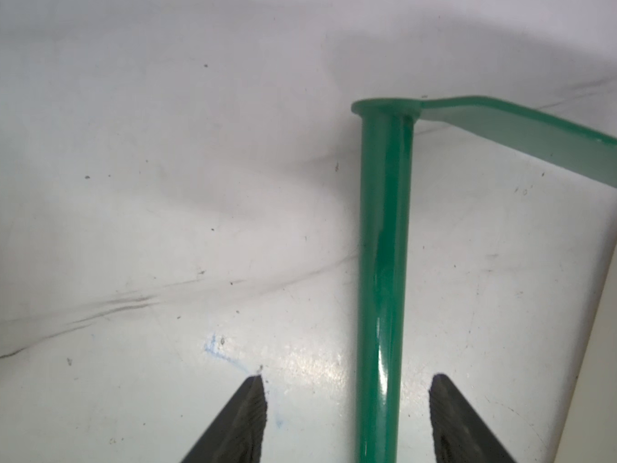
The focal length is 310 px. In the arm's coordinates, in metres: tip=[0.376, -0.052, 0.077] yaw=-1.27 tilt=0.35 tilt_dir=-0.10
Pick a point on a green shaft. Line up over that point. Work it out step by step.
Green shaft: at (389, 129)
Going straight down, the gripper lands at: (318, 303)
Gap right in the picture ≈ 0.030 m
Gap up in the picture ≈ 0.079 m
Picture right, in the arm's axes = (cos(yaw), sin(yaw)) = (cos(-1.27), sin(-1.27)) = (0.296, -0.955)
Picture up, in the arm's axes = (-sin(yaw), cos(yaw)) = (0.955, 0.296)
Move = gap right × picture right + gap up × picture up = 0.030 × (0.296, -0.955) + 0.079 × (0.955, 0.296) = (0.084, -0.005) m
Target = tip + move = (0.376, -0.052) + (0.084, -0.005) = (0.460, -0.057) m
Length of the move = √(0.084² + (-0.005)²) = 0.084 m
Lined up before the move (within 0.02 m)? 0.084 ≥ 0.02, so no
